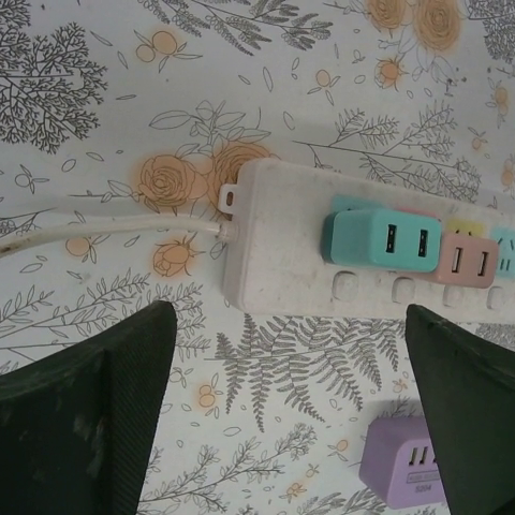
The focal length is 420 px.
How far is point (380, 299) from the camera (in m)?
0.244
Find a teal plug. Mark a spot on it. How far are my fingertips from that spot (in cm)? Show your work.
Where the fingertips would meet: at (289, 311), depth ≈ 14.9 cm
Teal plug: at (373, 238), depth ≈ 18.1 cm
Ahead = object depth - fingertip depth = 18.1 - 14.9 = 3.2 cm
Right of the fingertips ≈ 3.7 cm
Down from the fingertips ≈ -2.7 cm
Total distance = √(ahead² + right² + down²) = √(3.2² + 3.7² + (-2.7)²) = 5.6 cm
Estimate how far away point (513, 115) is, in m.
0.316
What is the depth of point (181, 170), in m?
0.216
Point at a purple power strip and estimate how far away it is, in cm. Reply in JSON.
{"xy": [398, 469], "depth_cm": 26.9}
